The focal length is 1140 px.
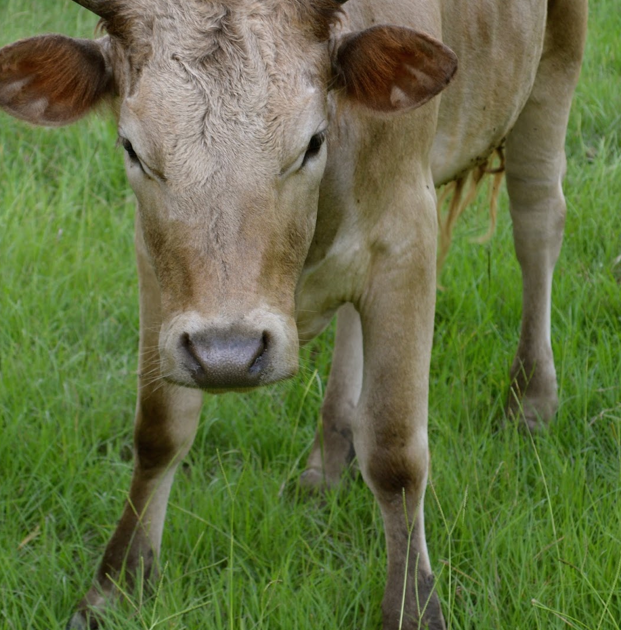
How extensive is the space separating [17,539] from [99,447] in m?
0.47

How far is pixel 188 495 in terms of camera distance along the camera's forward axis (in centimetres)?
334

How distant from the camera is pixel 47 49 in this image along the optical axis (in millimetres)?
2383

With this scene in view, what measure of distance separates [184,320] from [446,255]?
2167 mm

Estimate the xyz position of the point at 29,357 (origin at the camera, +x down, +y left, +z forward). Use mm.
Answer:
(143, 948, 3850)

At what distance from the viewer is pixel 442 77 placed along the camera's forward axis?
242 centimetres

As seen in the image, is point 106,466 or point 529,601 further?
point 106,466

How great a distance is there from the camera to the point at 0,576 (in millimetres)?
3087

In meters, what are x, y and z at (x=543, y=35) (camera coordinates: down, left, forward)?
(-0.88, -0.73, 3.52)

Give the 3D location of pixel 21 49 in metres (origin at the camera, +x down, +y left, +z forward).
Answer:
(-0.56, 0.61, 2.38)

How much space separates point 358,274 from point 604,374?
132 cm

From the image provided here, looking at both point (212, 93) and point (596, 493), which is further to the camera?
point (596, 493)

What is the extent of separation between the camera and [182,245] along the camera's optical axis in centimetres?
217

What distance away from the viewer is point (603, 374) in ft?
12.2

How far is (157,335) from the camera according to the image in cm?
298

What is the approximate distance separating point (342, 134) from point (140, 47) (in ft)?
1.72

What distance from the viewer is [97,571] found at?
3105 mm

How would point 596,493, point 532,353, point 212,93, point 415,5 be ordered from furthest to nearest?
point 532,353, point 596,493, point 415,5, point 212,93

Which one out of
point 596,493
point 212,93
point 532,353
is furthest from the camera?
point 532,353

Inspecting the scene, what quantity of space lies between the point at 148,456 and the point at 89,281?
1305mm

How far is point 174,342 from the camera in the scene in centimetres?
218

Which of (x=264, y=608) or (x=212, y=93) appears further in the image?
(x=264, y=608)

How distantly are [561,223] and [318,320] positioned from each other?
4.70ft
